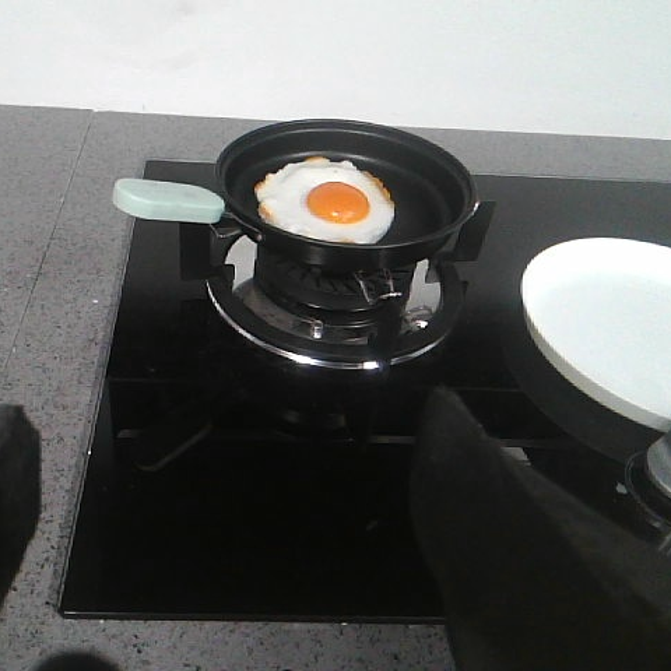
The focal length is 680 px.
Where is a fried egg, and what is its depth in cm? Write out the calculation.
Position in the image: (327, 203)
Opposite edges: (256, 187), (393, 211)
Size in the image = sqrt((393 - 256)^2 + (211 - 187)^2) = 139 px
Physical size: about 9.0 cm
Distance from the camera = focal length * physical size / size in the image = 680 * 9.0 / 139 = 44.0 cm
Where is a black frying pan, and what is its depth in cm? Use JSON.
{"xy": [432, 188], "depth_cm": 46.3}
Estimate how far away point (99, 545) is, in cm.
32.9
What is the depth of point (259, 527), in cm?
34.0
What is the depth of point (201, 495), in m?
0.352
